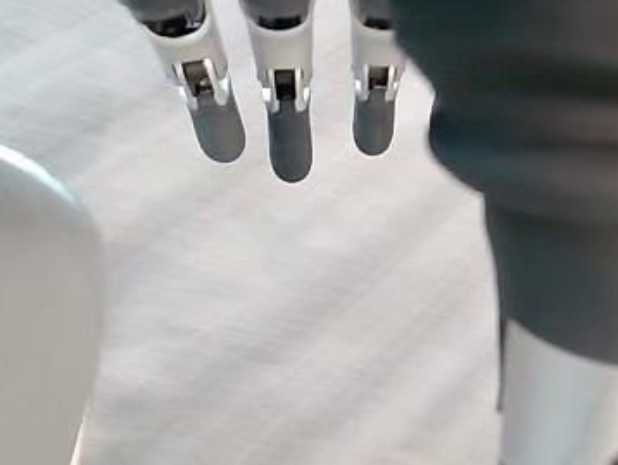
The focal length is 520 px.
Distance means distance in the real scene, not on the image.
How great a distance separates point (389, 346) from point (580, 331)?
0.576 metres

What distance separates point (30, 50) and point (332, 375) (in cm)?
44.9

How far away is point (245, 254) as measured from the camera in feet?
1.853

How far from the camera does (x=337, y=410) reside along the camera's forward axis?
588mm

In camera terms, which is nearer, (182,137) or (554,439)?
(554,439)

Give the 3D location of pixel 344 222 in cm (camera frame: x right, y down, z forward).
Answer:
(4.3, -1.3, 61.8)

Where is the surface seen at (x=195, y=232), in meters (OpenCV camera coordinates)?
(-0.117, 0.000, 0.545)

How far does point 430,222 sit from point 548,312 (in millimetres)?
618

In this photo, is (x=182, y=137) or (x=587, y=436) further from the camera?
(x=182, y=137)

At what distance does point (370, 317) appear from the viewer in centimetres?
61.9

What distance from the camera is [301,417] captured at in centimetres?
57.1

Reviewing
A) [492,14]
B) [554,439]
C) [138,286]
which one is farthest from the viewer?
[138,286]

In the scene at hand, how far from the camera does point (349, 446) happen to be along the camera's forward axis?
588 millimetres

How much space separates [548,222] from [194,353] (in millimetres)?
508

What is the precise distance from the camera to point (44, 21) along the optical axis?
51.0 cm

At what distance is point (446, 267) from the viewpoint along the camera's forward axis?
2.209 feet

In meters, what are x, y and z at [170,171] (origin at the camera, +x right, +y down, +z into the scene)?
(-0.142, -0.062, 0.540)

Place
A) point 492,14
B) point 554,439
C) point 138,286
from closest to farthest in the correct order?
1. point 492,14
2. point 554,439
3. point 138,286

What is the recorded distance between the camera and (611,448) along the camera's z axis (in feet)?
0.238

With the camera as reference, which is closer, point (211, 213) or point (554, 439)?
point (554, 439)

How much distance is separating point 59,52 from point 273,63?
0.434 meters

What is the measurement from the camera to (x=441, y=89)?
0.218 ft
